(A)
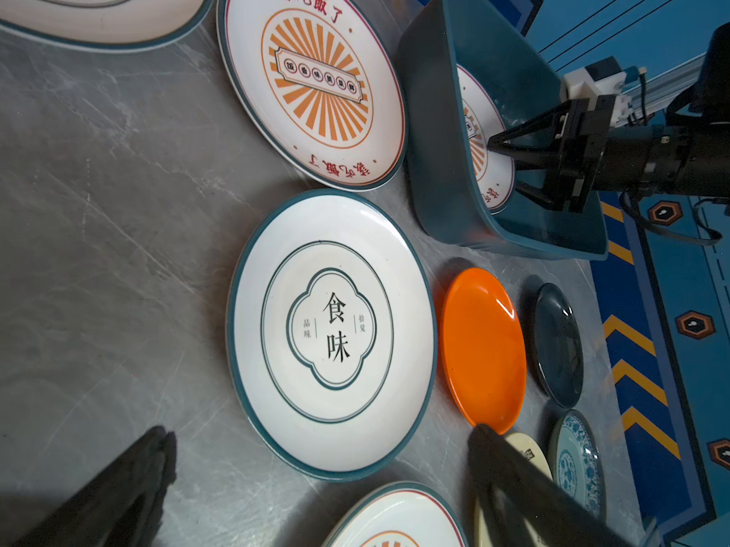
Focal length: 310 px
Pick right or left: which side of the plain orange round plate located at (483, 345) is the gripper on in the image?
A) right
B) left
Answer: B
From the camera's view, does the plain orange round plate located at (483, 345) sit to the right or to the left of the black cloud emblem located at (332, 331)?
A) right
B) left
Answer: A
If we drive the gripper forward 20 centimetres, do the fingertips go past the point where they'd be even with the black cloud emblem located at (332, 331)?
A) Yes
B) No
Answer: A
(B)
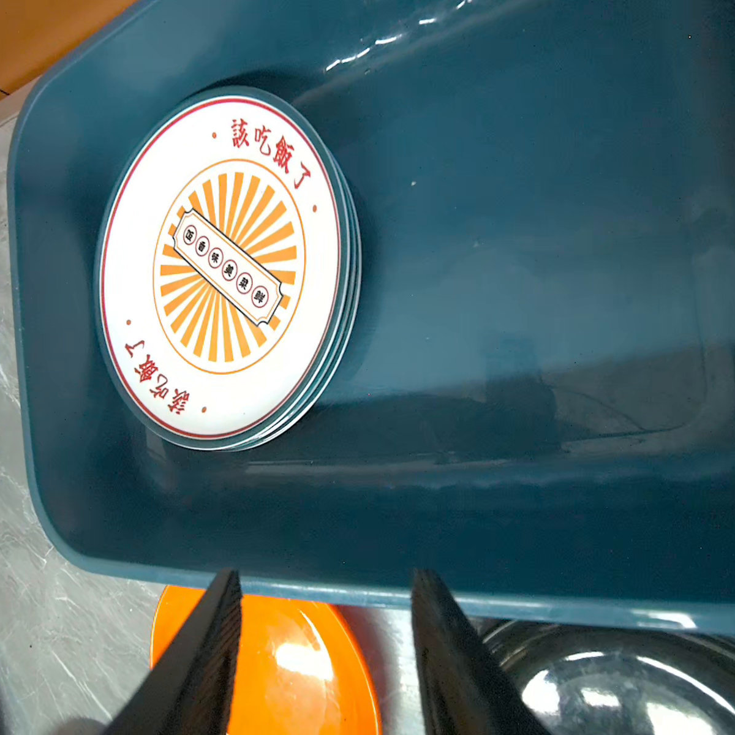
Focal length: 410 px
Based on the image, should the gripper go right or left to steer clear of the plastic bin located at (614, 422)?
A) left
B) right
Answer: A
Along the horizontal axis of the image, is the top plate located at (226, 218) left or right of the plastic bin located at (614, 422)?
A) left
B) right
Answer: A
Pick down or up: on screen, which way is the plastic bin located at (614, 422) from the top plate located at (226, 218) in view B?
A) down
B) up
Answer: A
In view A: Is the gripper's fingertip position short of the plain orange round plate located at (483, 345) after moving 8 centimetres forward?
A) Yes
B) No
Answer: A
